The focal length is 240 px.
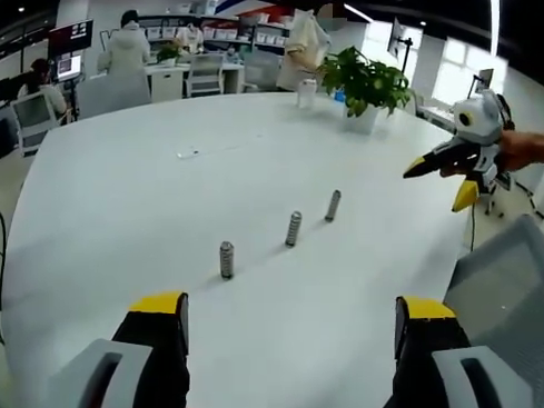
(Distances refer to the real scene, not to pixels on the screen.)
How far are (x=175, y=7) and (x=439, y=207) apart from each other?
5971 millimetres

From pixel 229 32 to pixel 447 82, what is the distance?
17.268ft

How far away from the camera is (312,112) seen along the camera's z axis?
39.91 inches

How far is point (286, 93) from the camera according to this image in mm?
1354

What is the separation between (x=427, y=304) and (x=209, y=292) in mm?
239

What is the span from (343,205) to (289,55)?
4.563 feet

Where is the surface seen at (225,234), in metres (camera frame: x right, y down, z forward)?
(-0.071, 0.045, 0.348)

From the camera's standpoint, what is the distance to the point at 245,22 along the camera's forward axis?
3.134 meters

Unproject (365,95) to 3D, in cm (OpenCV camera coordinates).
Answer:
(33.8, -40.2, 75.0)

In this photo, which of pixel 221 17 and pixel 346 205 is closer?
pixel 346 205

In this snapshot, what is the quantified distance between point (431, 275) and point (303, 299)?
22.0cm

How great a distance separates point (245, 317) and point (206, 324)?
0.148 ft

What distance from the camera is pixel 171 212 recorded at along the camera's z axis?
1.206ft

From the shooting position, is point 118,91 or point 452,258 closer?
point 452,258

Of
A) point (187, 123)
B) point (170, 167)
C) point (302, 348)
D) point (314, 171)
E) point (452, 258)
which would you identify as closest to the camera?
point (302, 348)

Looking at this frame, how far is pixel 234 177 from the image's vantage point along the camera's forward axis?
0.479m

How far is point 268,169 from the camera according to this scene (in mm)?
520

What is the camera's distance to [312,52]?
1.359m

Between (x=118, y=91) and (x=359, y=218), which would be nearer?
(x=359, y=218)

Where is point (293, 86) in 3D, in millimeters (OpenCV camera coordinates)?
(140, -863, 1566)

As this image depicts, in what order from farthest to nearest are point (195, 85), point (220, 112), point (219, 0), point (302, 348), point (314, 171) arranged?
point (219, 0) → point (195, 85) → point (220, 112) → point (314, 171) → point (302, 348)

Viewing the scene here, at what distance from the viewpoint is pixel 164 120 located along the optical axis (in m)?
0.731

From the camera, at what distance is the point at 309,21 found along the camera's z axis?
1259 millimetres
